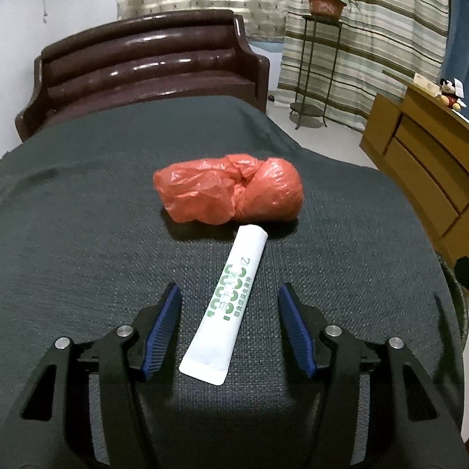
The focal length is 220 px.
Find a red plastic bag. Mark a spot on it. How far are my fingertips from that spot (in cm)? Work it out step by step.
Where the fingertips would meet: pixel (230, 291), depth: about 13.1 cm
Red plastic bag: pixel (241, 188), depth: about 14.0 cm
Ahead = object depth - fingertip depth = 14.0 - 13.1 = 0.9 cm
Right of the fingertips: about 0.7 cm
Down from the fingertips: about -6.3 cm
Straight-line distance = sqrt(ahead^2 + right^2 + down^2) = sqrt(0.9^2 + 0.7^2 + (-6.3)^2) = 6.4 cm
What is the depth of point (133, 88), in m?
1.26
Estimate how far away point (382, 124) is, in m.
1.09
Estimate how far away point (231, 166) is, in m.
0.14
